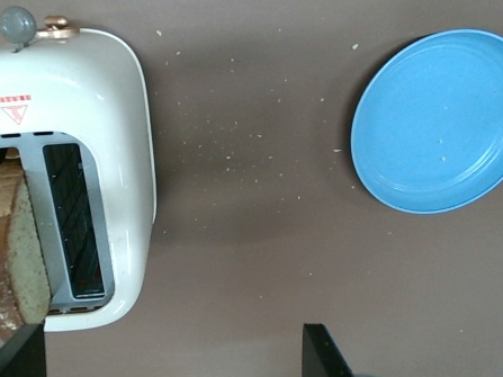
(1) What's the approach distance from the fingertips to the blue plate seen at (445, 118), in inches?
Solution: Estimated 12 inches.
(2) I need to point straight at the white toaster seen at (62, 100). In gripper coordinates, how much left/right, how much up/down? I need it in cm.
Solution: The in-plane displacement from the gripper axis to the white toaster seen at (62, 100) amounts to 8 centimetres left and 10 centimetres up.
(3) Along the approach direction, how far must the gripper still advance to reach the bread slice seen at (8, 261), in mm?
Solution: It's 91 millimetres.
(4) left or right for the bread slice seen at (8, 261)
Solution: Pretty sure it's left.
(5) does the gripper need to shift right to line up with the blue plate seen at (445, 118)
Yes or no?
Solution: yes
